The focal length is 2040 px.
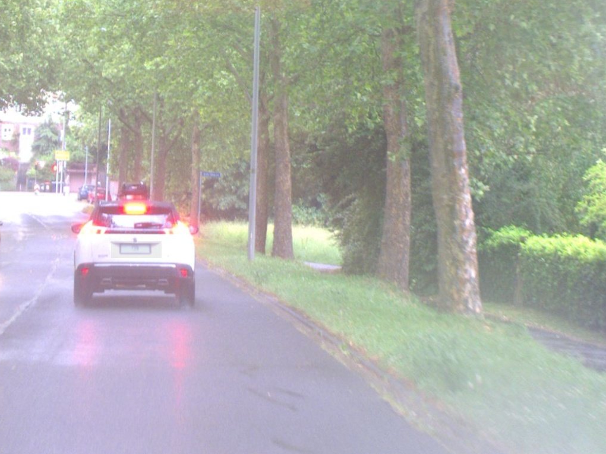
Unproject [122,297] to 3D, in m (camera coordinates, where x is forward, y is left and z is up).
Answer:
(28.53, 2.54, -0.98)

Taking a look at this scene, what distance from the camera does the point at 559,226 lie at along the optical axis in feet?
204

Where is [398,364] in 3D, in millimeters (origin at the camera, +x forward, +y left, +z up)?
(18381, -859, -1232)

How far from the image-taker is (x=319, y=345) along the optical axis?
2081 cm

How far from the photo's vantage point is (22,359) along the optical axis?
18.3 m

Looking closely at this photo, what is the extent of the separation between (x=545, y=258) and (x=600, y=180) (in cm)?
575

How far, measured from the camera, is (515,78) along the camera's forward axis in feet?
122

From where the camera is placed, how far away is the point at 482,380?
1548cm

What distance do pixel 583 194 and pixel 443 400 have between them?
51.8 meters

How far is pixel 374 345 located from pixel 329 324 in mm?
3696

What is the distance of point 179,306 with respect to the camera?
27.3 m

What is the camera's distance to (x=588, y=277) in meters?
49.4

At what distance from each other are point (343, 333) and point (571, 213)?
4038cm

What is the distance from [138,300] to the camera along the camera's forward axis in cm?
2883

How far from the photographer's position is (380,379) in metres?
17.1

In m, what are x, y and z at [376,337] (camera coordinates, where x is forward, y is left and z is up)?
(21.26, -0.77, -1.15)
